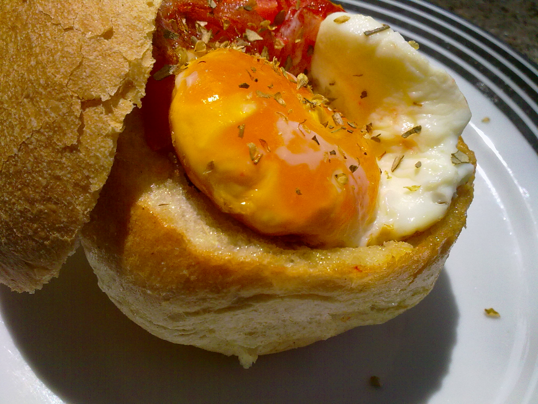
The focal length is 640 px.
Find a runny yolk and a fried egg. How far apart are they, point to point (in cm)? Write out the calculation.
Runny yolk: pixel (273, 151), depth ≈ 14.1 cm
Fried egg: pixel (320, 144), depth ≈ 14.8 cm
Difference in the image plane ≈ 1.1 cm
Depth difference = 14.8 - 14.1 = 0.7 cm
Distance = √(difference in the image plane² + depth difference²) = √(1.1² + 0.7²) = 1.3 cm
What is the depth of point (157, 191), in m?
0.147
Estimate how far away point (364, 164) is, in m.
0.157
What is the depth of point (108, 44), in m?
0.136
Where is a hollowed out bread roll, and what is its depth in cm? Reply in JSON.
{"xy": [243, 264], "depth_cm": 14.3}
